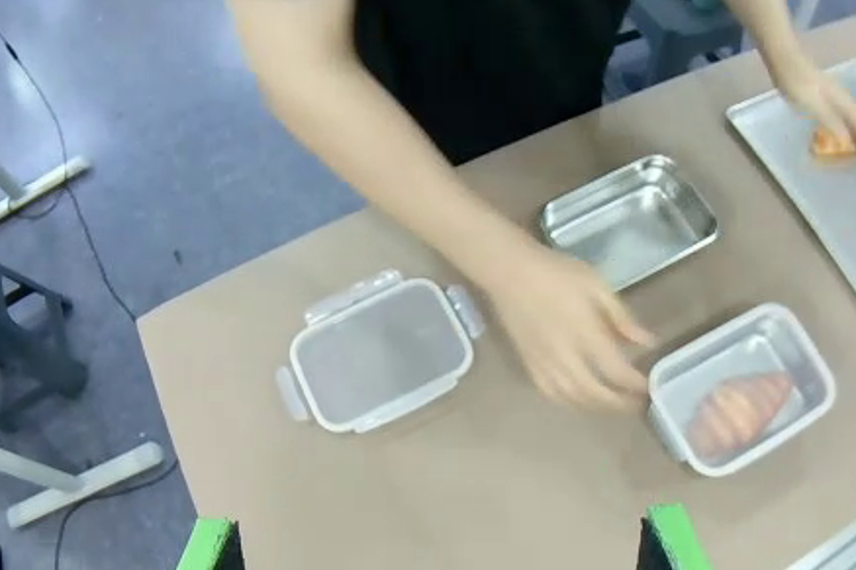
If the lid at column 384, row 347 were pushed toward the right edge of the photo, would it get horizontally farther from the croissant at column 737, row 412? no
Panning a tight window horizontally from the lid toward the croissant: is that a pan to the left or right? right
